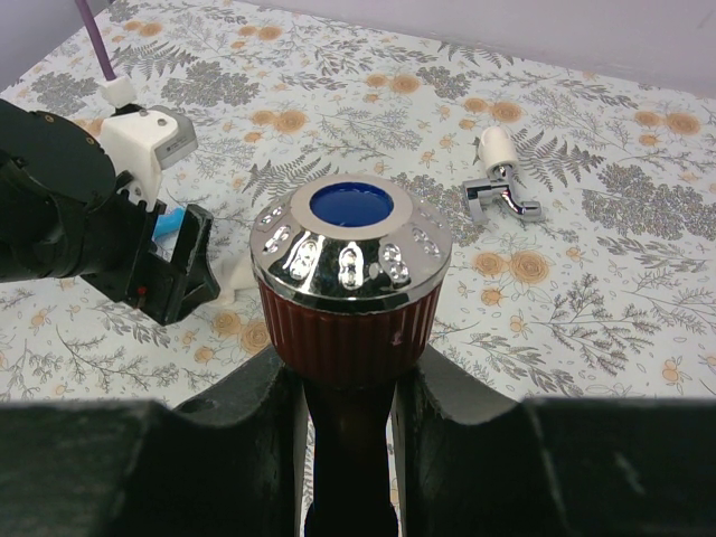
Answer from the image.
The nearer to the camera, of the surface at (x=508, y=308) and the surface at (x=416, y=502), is the surface at (x=416, y=502).
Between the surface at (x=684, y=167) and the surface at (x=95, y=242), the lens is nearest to the surface at (x=95, y=242).
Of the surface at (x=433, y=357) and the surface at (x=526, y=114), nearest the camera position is the surface at (x=433, y=357).
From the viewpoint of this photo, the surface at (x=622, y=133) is 54.4 cm away.
